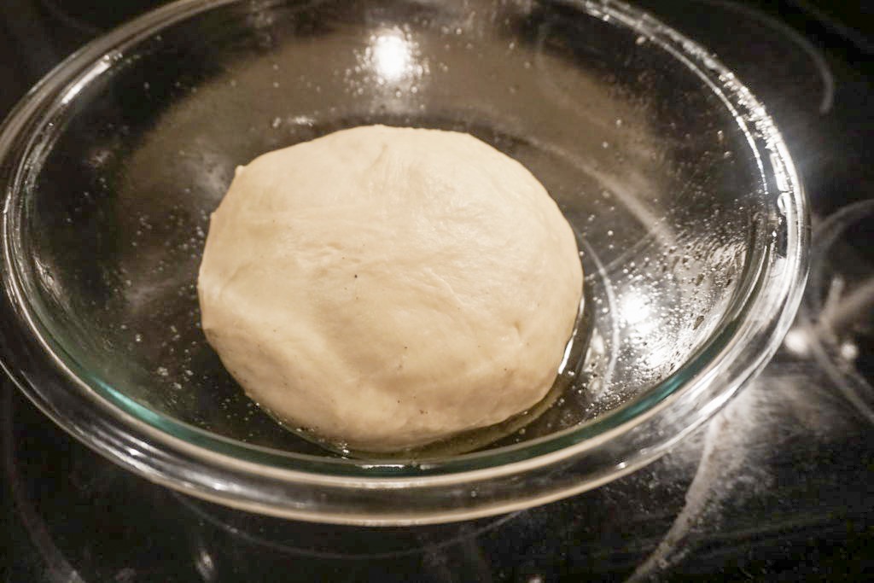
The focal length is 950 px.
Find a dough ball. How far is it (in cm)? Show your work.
Location: (389, 286)
Edge pixels: (201, 276), (580, 294)
Size in the image = sqrt((580 - 201)^2 + (294 - 276)^2) = 379 px
Actual size: about 14.0 cm
Distance from the camera = focal length * actual size / size in the image = 950 * 14.0 / 379 = 35.1 cm
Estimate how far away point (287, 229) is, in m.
0.357
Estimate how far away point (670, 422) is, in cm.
30.3
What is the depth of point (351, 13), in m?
0.448
